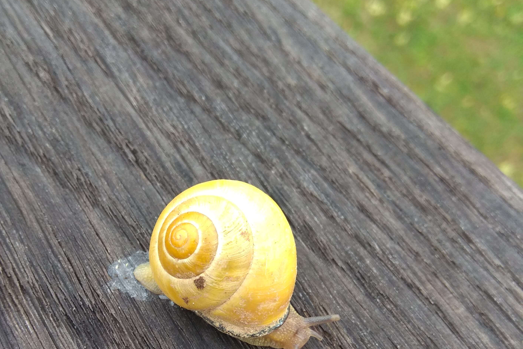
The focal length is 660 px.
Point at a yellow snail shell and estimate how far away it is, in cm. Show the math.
Position in the image: (230, 263)
Opposite edges: (171, 201), (304, 342)
Apparent size = √((304 - 171)² + (342 - 201)²) = 194 px
Real size ≈ 2.5 cm
Distance = focal length · real size / apparent size = 660 · 2.5 / 194 = 8.5 cm
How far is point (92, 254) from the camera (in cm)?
8.7
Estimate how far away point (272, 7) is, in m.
0.10
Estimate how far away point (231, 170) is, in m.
0.10
